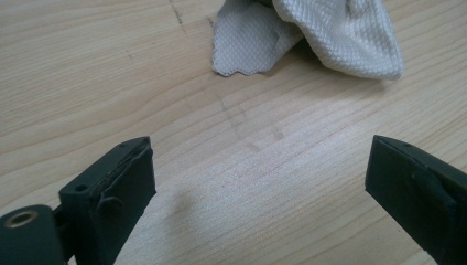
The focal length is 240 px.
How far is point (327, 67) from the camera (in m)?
0.157
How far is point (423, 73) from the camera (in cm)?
15.5
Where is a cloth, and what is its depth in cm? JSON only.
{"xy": [344, 25], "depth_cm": 15.6}
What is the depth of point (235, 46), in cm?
16.5
